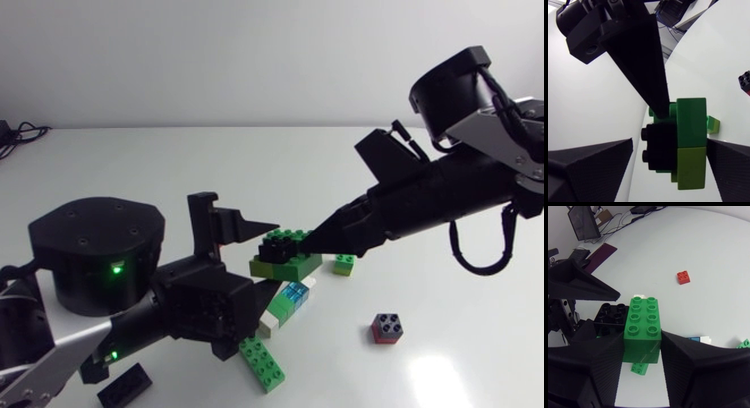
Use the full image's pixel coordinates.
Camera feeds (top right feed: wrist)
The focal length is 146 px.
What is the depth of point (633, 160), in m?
0.748
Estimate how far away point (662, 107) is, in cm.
11.4
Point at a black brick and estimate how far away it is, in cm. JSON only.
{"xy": [659, 148], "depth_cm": 9.0}
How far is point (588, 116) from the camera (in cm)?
71.7
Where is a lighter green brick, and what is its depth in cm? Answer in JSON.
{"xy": [692, 167], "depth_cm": 8.7}
